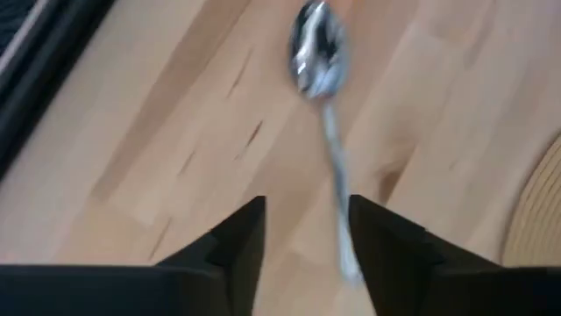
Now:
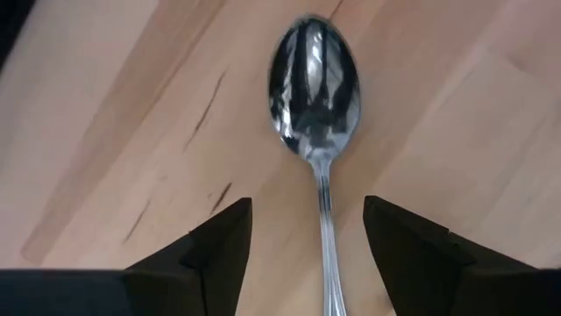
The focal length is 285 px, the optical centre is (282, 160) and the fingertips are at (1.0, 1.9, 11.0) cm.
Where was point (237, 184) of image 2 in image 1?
[266, 121]
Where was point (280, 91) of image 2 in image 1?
[297, 53]
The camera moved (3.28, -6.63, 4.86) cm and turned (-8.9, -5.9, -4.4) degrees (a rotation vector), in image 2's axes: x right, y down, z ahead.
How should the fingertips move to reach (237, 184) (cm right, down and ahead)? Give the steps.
In image 1: (266, 121)
Lens distortion: small
Without the rotation = (266, 121) rotated by (8.9, 5.9, 4.4) degrees = (300, 75)
Parallax in y = 75 - 184 = -109 px
Pixels from centre = 75 - 160 = -85 px
Depth = (focal length · move down - pixels from centre · move ahead) / parallax = (285 · (-6.63) - (-85) · 4.86) / (-109) = (-1889.55 - (-413.1)) / (-109) = -1476.45 / (-109) = 13.5 cm
Right of the camera = (x - centre x) · depth / focal length = (237 - 282) · 13.5 / 285 = -2.1 cm
Down from the camera = (y - centre y) · depth / focal length = (184 - 160) · 13.5 / 285 = 1.1 cm
From the fingertips = (right, down, depth) - fingertips = (-2.1, 1.1, 13.5) - (1.0, 1.9, 11.0) = (-3.1, -0.8, 2.5) cm
If I closed now, would that point be between the fingertips? no
